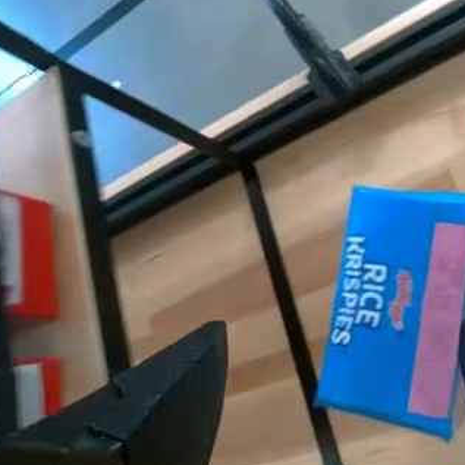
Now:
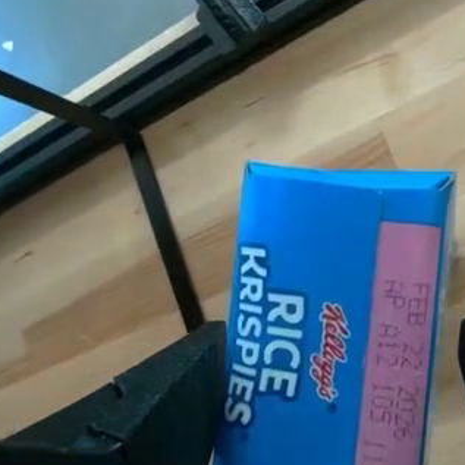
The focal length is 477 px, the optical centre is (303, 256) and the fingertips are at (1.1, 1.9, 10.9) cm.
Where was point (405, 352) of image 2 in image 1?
[448, 302]
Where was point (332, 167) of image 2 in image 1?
[409, 189]
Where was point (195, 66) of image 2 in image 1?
[303, 114]
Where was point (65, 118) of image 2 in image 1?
[201, 150]
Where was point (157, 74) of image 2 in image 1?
[274, 119]
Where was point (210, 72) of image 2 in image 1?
[315, 118]
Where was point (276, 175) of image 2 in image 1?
[373, 192]
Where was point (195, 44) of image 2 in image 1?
[304, 98]
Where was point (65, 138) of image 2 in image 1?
[197, 167]
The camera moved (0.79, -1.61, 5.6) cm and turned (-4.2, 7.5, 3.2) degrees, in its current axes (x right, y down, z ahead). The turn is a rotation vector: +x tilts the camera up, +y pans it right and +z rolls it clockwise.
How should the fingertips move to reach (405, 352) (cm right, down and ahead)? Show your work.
Match in image 1: (448, 302)
Lens distortion: small
With the camera's turn undone = (448, 302) rotated by (4.2, -7.5, -3.2) degrees = (383, 260)
Shift in y = 260 - 352 = -92 px
Pixels from centre = 260 - 256 = 4 px
Depth = (focal length * move down - pixels from centre * move ahead) / shift = (477 * (-1.61) - 4 * 5.6) / (-92) = (-767.97 - 22.4) / (-92) = -790.37 / (-92) = 8.6 cm
Right of the camera = (x - centre x) * depth / focal length = (405 - 303) * 8.6 / 477 = 1.8 cm
Down from the camera = (y - centre y) * depth / focal length = (352 - 256) * 8.6 / 477 = 1.7 cm
Offset = (right, down, depth) - fingertips = (1.8, 1.7, 8.6) - (1.1, 1.9, 10.9) = (0.7, -0.2, -2.3) cm
Between the fingers? yes
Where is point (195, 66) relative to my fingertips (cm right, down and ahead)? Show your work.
Match in image 1: (303, 114)
Lens distortion: small
With the camera's turn undone = (303, 114) rotated by (4.2, -7.5, -3.2) degrees = (230, 75)
Shift in x = 230 - 195 = 35 px
Pixels from centre = 230 - 303 = -73 px
Depth = (focal length * move right - pixels from centre * move ahead) / shift = (477 * 0.79 - (-73) * 5.6) / 35 = (376.83 - (-408.8)) / 35 = 785.63 / 35 = 22.4 cm
Right of the camera = (x - centre x) * depth / focal length = (195 - 303) * 22.4 / 477 = -5.1 cm
Down from the camera = (y - centre y) * depth / focal length = (66 - 256) * 22.4 / 477 = -8.9 cm
Offset = (right, down, depth) - fingertips = (-5.1, -8.9, 22.4) - (1.1, 1.9, 10.9) = (-6.2, -10.8, 11.5) cm
Between the fingers? no
